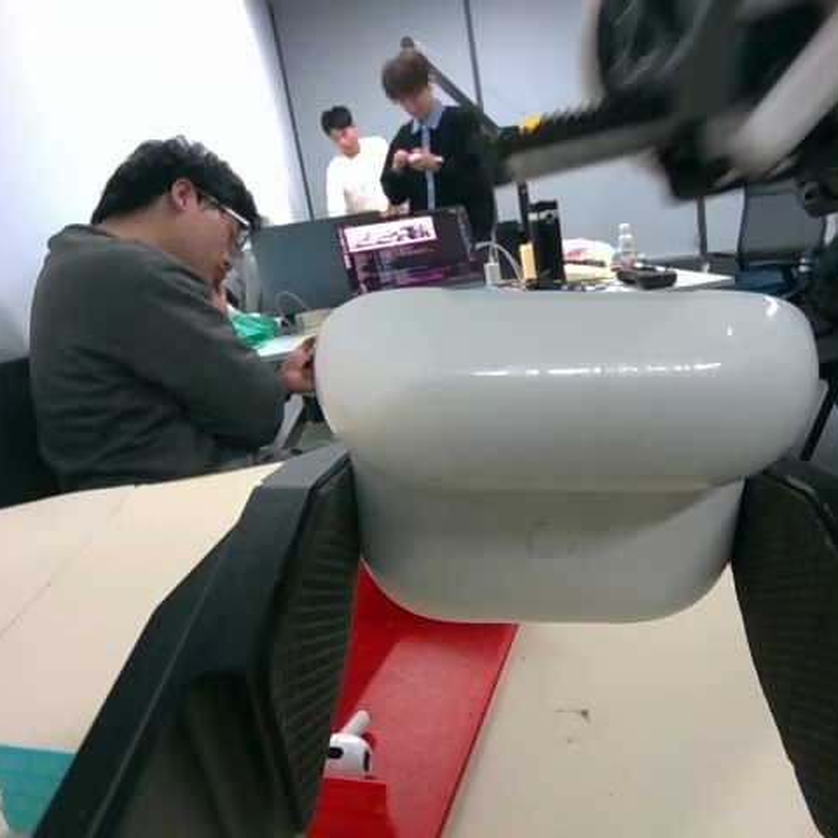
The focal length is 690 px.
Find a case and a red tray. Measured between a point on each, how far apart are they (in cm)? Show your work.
Case: at (566, 456), depth ≈ 7.5 cm
Red tray: at (435, 683), depth ≈ 28.6 cm
Gap across the image ≈ 11.1 cm
Depth gap = 28.6 - 7.5 = 21.1 cm
Total distance = √(gap across the image² + depth gap²) = √(11.1² + 21.1²) = 23.8 cm
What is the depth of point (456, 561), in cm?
8.9
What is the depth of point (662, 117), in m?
0.14
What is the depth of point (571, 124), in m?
0.14
